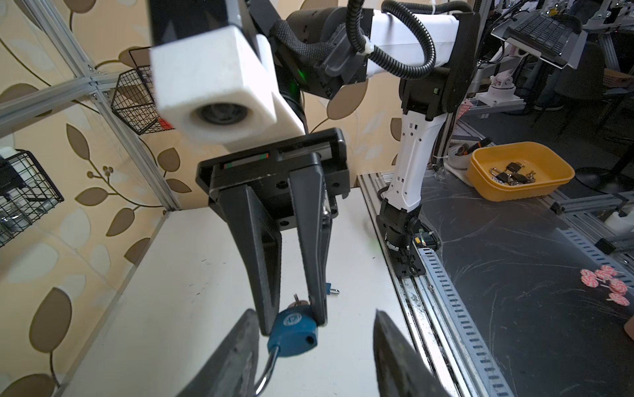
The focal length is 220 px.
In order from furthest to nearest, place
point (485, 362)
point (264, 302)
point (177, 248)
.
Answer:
point (177, 248) > point (485, 362) > point (264, 302)

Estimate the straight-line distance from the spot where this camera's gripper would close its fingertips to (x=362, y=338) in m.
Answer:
0.428

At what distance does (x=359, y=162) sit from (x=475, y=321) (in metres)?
0.546

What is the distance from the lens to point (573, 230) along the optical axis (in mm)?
574

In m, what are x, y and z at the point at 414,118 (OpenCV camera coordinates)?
(0.175, -0.133, 0.392)

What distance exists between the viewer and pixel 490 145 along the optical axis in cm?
80.1

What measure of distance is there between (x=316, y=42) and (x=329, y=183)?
0.402 ft

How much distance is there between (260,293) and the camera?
117 mm

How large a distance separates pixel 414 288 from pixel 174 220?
786 millimetres

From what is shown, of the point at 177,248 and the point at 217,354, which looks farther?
the point at 177,248

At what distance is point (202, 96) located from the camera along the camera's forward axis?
68mm

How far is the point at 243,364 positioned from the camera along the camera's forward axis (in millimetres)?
79

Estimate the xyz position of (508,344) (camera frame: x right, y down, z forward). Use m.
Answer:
(0.363, 0.257, 0.415)

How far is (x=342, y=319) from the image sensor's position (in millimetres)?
482

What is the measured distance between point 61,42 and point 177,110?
0.808m

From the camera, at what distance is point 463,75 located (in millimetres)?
337

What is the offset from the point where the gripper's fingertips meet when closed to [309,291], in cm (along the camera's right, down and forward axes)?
(-0.3, -0.5, 2.3)

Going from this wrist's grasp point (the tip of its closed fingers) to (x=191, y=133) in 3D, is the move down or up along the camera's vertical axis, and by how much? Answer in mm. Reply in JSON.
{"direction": "up", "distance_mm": 74}

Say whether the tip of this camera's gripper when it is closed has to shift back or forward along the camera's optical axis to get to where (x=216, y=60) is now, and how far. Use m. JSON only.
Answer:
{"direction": "back", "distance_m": 0.027}

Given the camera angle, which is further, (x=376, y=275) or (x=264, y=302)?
(x=376, y=275)

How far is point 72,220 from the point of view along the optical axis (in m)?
0.526

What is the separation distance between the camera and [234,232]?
128 mm

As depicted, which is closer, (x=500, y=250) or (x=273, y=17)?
(x=273, y=17)

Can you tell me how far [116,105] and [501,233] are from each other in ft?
3.706

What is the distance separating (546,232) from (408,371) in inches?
30.62

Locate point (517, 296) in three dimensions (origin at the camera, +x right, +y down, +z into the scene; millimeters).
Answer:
(434, 198, 472)

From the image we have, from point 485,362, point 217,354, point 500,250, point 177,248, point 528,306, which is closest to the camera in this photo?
point 217,354
